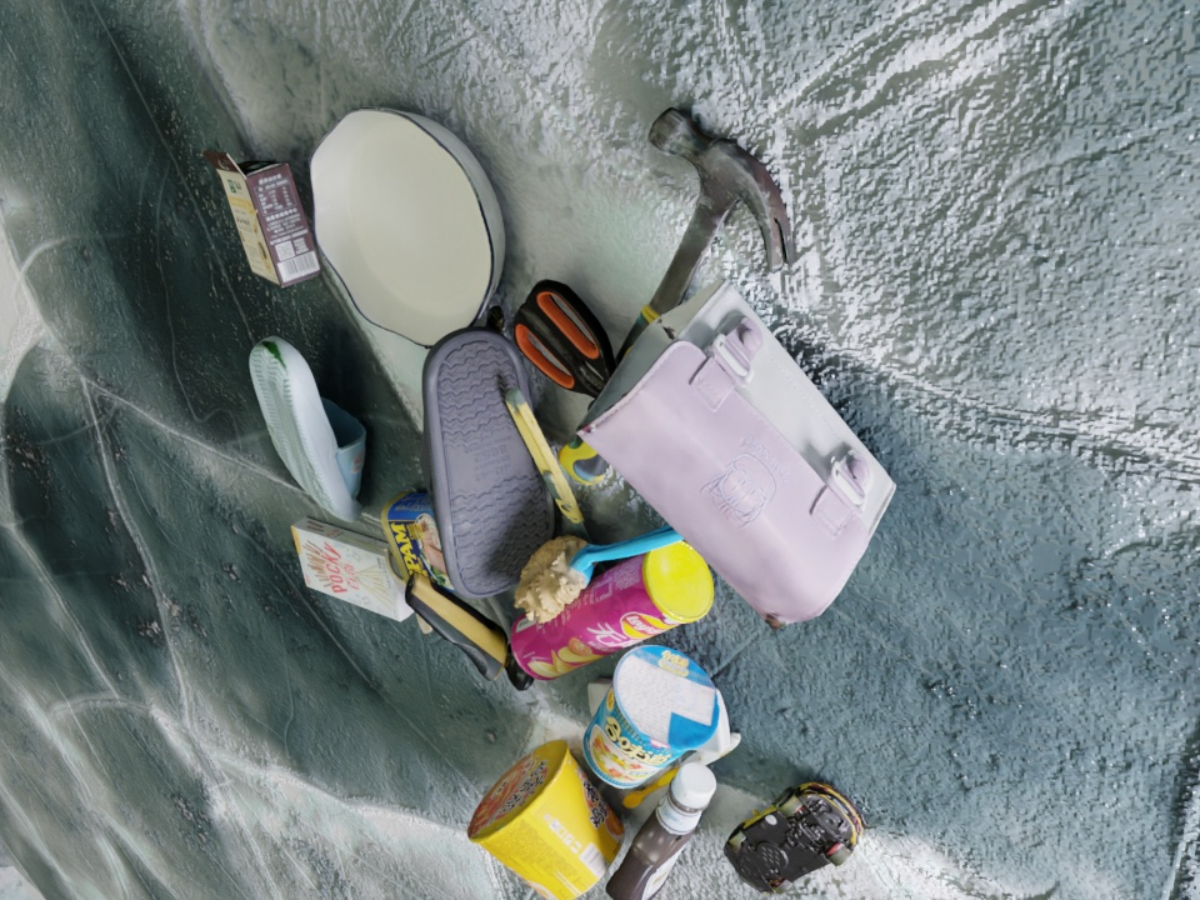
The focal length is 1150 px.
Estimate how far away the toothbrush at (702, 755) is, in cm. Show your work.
Edge pixels: (621, 802), (739, 732)
True size across the line of sight ≈ 13.0 cm
Apparent size = √((739 - 621)² + (802 - 732)²) = 137 px
Distance = focal length · true size / apparent size = 1150 · 13.0 / 137 = 109.1 cm
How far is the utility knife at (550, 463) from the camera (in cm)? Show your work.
Edge pixels: (512, 388), (581, 537)
True size across the line of sight ≈ 14.2 cm
Apparent size = √((581 - 512)² + (537 - 388)²) = 164 px
Distance = focal length · true size / apparent size = 1150 · 14.2 / 164 = 99.6 cm
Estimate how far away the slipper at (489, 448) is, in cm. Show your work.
Edge pixels: (463, 329), (506, 591)
True size across the line of sight ≈ 23.6 cm
Apparent size = √((506 - 463)² + (591 - 329)²) = 266 px
Distance = focal length · true size / apparent size = 1150 · 23.6 / 266 = 102.0 cm
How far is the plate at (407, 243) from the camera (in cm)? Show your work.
Edge pixels: (413, 113), (413, 343)
True size across the line of sight ≈ 19.5 cm
Apparent size = 343 - 113 = 230 px
Distance = focal length · true size / apparent size = 1150 · 19.5 / 230 = 97.5 cm
